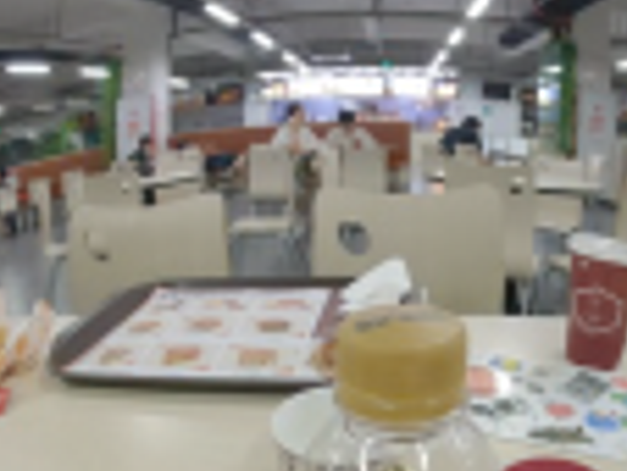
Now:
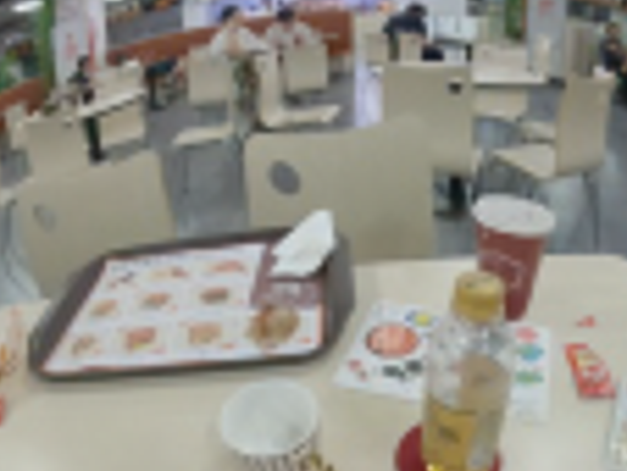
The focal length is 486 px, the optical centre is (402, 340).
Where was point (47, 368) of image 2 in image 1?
[69, 369]
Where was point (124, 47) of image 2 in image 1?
[186, 134]
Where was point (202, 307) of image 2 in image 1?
[258, 334]
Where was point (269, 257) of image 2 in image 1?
[336, 299]
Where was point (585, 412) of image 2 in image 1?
out of view
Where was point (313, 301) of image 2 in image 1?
hidden
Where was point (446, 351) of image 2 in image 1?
moved
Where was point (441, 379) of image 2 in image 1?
moved
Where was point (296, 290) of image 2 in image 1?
hidden
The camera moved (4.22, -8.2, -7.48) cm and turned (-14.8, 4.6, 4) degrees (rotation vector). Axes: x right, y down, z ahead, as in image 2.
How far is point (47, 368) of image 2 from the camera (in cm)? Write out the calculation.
In image 1: (69, 369)
Lens distortion: too large to triangulate
Depth by eye ≈ 46.7 cm
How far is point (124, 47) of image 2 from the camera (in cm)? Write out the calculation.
In image 1: (186, 134)
Lens distortion: too large to triangulate
Depth by eye ≈ 521.1 cm
